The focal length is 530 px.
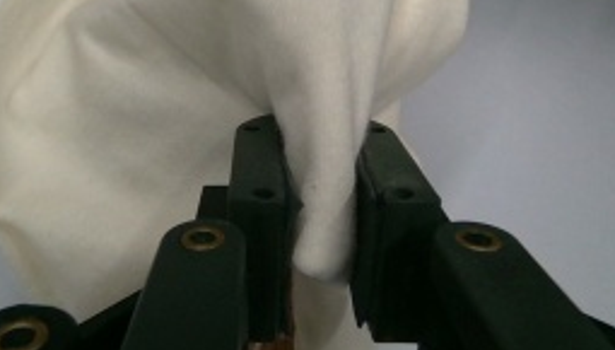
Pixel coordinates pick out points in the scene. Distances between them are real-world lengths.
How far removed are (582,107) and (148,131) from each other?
15.6 centimetres

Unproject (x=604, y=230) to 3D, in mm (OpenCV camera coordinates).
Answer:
(93, 17, 171)

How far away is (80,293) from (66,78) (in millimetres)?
49

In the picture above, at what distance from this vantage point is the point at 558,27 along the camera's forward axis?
0.209m

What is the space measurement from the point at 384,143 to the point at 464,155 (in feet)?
0.274

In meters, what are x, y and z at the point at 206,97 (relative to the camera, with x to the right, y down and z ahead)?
(-0.022, -0.016, 0.109)

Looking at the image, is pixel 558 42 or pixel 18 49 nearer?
pixel 18 49

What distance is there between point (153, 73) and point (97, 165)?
0.024 metres

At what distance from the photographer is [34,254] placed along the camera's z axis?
0.104m

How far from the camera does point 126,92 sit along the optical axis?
11.2cm

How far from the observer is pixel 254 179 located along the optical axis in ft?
0.265

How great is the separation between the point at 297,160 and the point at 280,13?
26 mm

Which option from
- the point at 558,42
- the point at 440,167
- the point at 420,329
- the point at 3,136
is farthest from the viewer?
the point at 558,42

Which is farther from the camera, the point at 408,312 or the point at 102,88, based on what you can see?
the point at 102,88

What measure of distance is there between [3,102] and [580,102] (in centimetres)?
18.5

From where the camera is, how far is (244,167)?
0.083m

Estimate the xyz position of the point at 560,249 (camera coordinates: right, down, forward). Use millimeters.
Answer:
(76, 22, 164)

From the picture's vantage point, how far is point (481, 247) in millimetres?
71

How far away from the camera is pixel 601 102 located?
19.6 centimetres

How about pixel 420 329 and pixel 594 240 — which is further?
pixel 594 240

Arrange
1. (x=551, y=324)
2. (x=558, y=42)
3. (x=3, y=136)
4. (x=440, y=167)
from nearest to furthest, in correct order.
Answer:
1. (x=551, y=324)
2. (x=3, y=136)
3. (x=440, y=167)
4. (x=558, y=42)

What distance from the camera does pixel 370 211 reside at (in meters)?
0.081

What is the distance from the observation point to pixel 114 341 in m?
0.064
